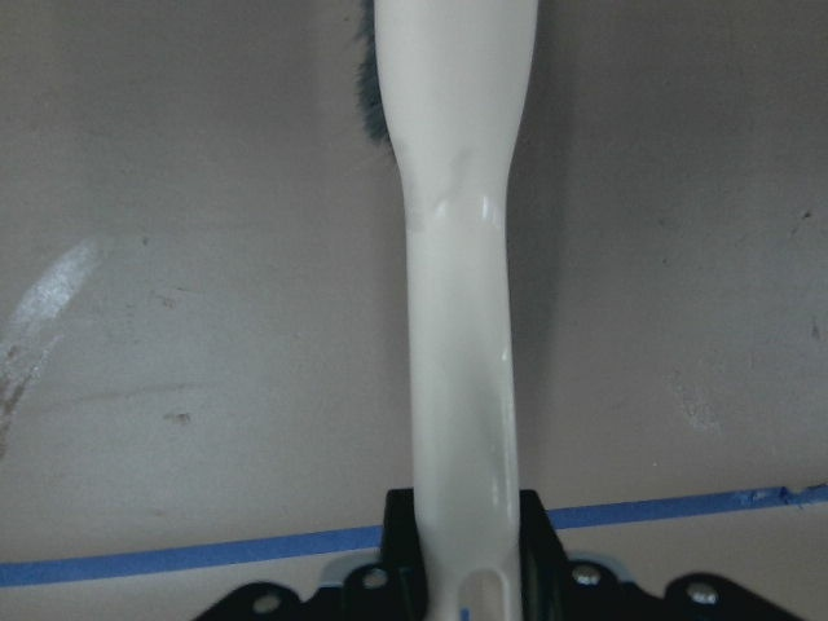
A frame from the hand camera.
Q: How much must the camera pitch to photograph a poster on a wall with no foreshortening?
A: 77°.
